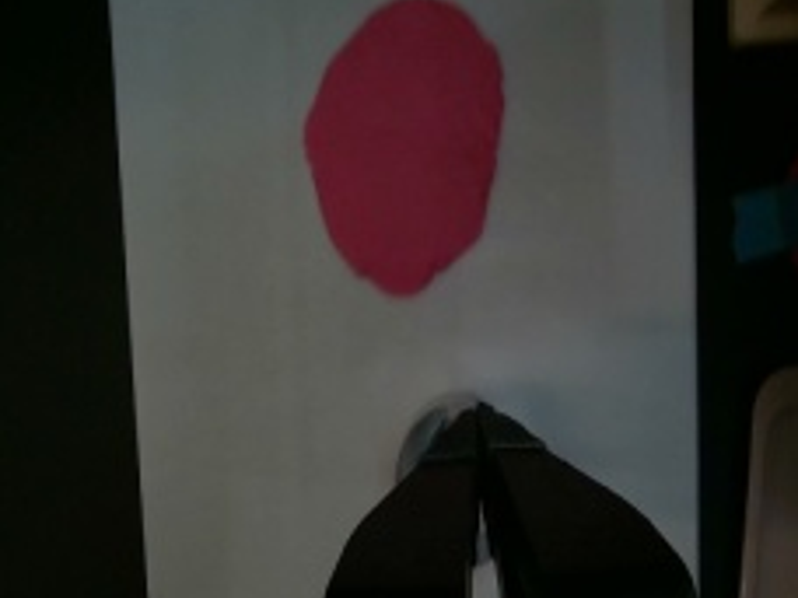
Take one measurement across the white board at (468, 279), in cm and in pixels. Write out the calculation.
Real size: about 25.8 cm
Edge pixels: (131, 287), (691, 275)
Apparent size = sqrt((691 - 131)^2 + (287 - 275)^2) = 560 px
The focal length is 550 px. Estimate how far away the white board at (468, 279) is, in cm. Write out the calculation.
Distance from the camera = focal length * real size / apparent size = 550 * 25.8 / 560 = 25.3 cm
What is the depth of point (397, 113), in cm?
24.8
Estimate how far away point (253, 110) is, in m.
0.249
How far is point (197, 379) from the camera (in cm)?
25.5
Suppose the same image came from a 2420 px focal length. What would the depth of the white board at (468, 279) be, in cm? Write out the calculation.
Distance from the camera = focal length * real size / apparent size = 2420 * 25.8 / 560 = 111.5 cm
